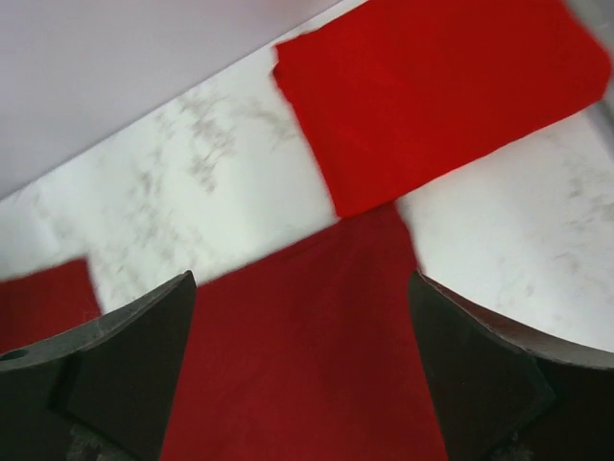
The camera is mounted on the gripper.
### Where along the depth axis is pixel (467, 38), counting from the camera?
13.4 inches

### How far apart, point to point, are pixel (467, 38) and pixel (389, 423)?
14.1 inches

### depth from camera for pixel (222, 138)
17.3 inches

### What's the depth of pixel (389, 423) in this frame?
13.3 inches

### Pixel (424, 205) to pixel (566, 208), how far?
4.7 inches

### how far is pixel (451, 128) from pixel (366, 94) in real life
3.5 inches

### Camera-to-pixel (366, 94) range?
14.4 inches

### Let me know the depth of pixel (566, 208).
12.8 inches

